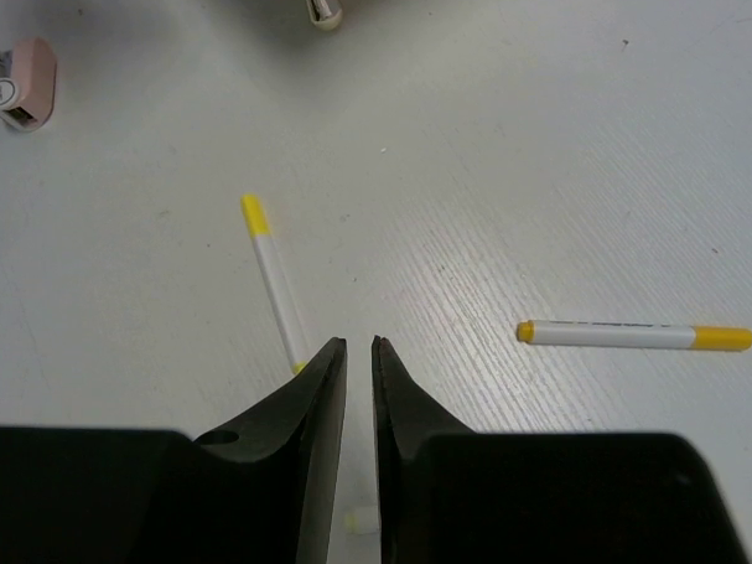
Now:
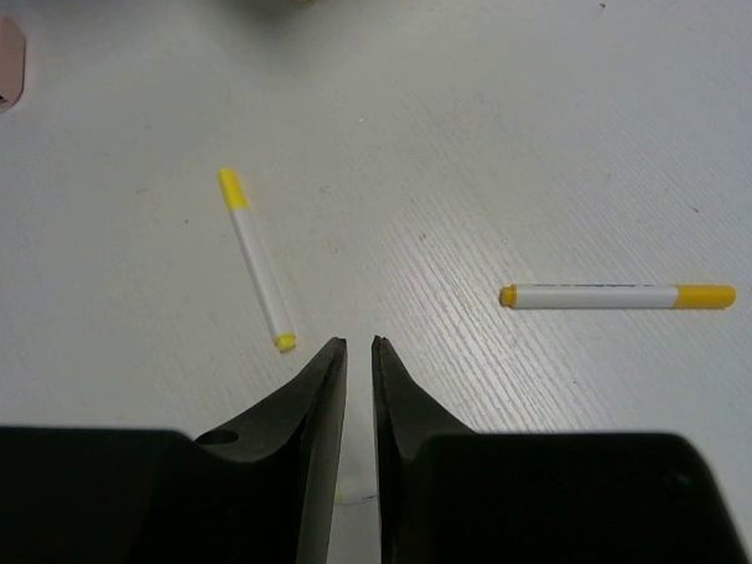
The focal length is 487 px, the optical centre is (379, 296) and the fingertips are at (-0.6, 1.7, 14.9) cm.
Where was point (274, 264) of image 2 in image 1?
[294, 291]
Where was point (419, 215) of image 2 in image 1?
[438, 246]
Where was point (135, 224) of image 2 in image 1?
[158, 247]
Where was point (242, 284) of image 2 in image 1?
[262, 311]
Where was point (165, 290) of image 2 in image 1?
[185, 313]
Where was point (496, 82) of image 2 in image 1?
[517, 116]
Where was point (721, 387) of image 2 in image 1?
[737, 431]
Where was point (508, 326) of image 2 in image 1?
[524, 361]
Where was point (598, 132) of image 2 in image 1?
[619, 168]
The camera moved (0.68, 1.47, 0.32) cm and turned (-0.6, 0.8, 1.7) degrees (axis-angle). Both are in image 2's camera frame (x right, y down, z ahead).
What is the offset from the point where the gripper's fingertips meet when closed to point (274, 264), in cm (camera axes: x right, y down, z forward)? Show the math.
In image 1: (294, 291)
Lens distortion: small
Without the rotation = (294, 291) rotated by (0.6, -0.8, -1.7) degrees = (287, 289)
Shift in y = 289 - 264 = 25 px
Pixels from centre = 289 - 296 = -7 px
Depth = (focal length * move down - pixels from centre * move ahead) / shift = (487 * 1.47 - (-7) * 0.32) / 25 = (715.89 - (-2.24)) / 25 = 718.13 / 25 = 28.7 cm
Right of the camera = (x - centre x) * depth / focal length = (274 - 379) * 28.7 / 487 = -6.2 cm
Down from the camera = (y - centre y) * depth / focal length = (264 - 296) * 28.7 / 487 = -1.9 cm
Offset = (right, down, depth) - fingertips = (-6.2, -1.9, 28.7) - (-0.6, 1.7, 14.9) = (-5.6, -3.6, 13.8) cm
Would the fingertips close on that exact spot? no
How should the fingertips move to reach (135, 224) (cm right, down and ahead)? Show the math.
In image 1: (158, 247)
Lens distortion: small
Without the rotation = (158, 247) rotated by (0.6, -0.8, -1.7) degrees = (148, 248)
Shift in y = 248 - 224 = 24 px
Pixels from centre = 248 - 296 = -48 px
Depth = (focal length * move down - pixels from centre * move ahead) / shift = (487 * 1.47 - (-48) * 0.32) / 24 = (715.89 - (-15.36)) / 24 = 731.25 / 24 = 30.5 cm
Right of the camera = (x - centre x) * depth / focal length = (135 - 379) * 30.5 / 487 = -15.3 cm
Down from the camera = (y - centre y) * depth / focal length = (224 - 296) * 30.5 / 487 = -4.5 cm
Offset = (right, down, depth) - fingertips = (-15.3, -4.5, 30.5) - (-0.6, 1.7, 14.9) = (-14.7, -6.2, 15.6) cm
Would the fingertips close on that exact spot? no
